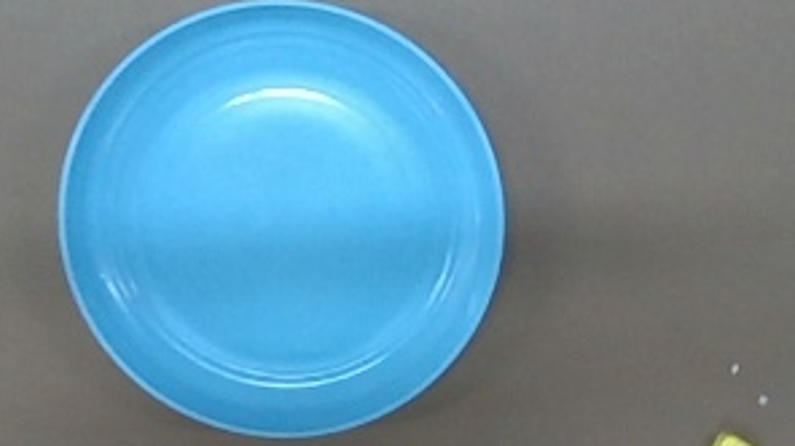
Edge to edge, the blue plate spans 198 millimetres.
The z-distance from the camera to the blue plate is 479 millimetres.
